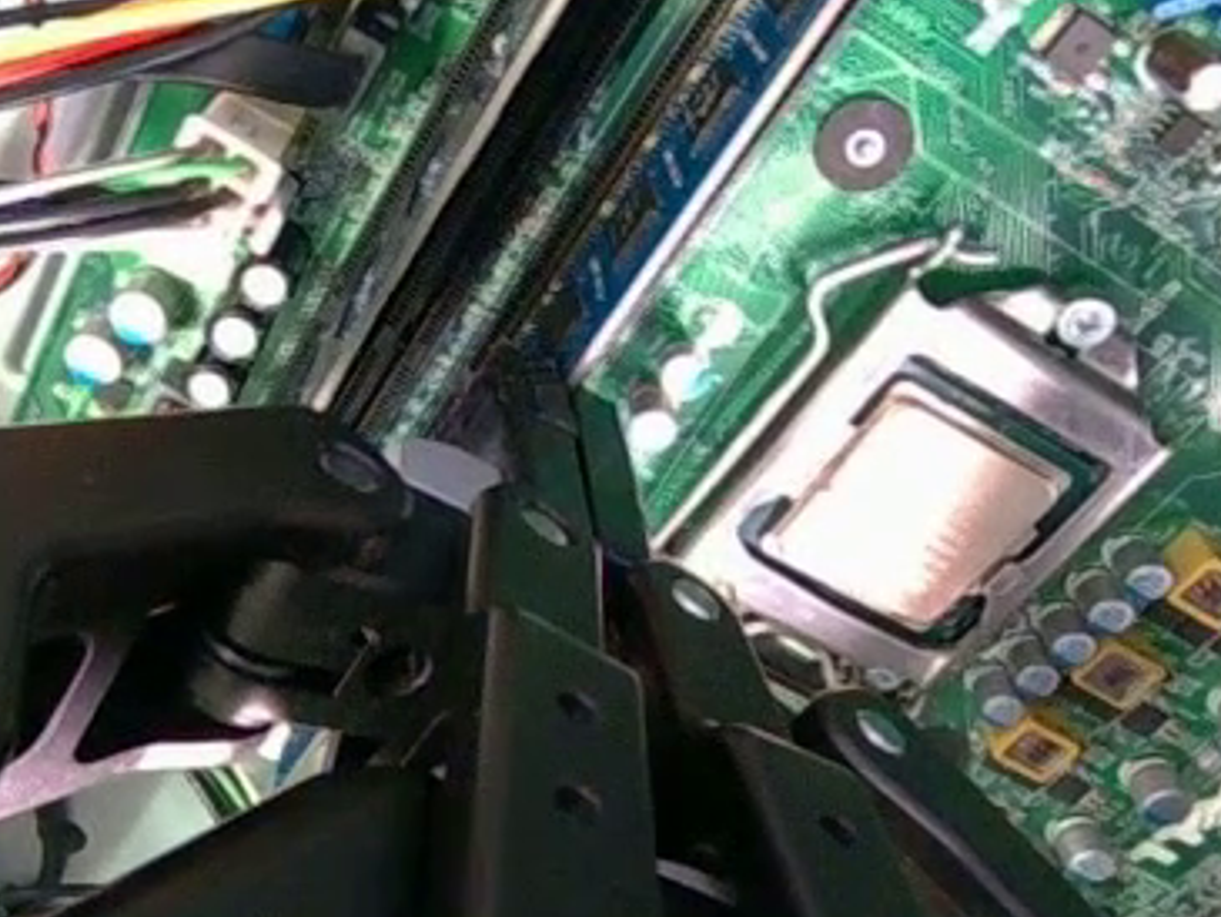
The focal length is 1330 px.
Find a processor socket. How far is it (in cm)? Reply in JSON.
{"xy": [921, 490], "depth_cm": 18.5}
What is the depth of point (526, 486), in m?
0.136
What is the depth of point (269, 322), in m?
0.175
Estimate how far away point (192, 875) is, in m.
0.076
